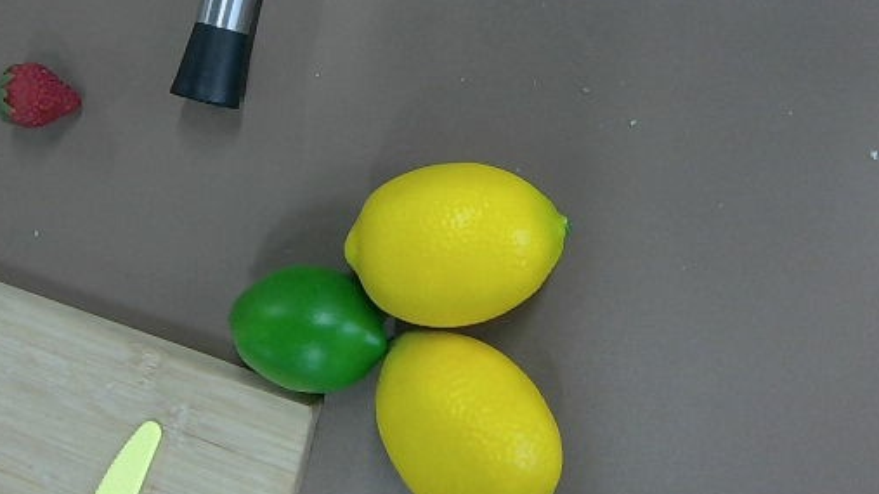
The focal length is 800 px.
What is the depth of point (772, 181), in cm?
34.1
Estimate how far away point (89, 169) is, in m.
0.41
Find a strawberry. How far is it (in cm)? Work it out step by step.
Location: (35, 97)
Edge pixels: (39, 65), (39, 125)
Size in the image = 125 - 65 = 60 px
Actual size ≈ 2.9 cm
Distance = focal length · actual size / size in the image = 800 · 2.9 / 60 = 38.7 cm
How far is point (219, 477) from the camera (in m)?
0.38
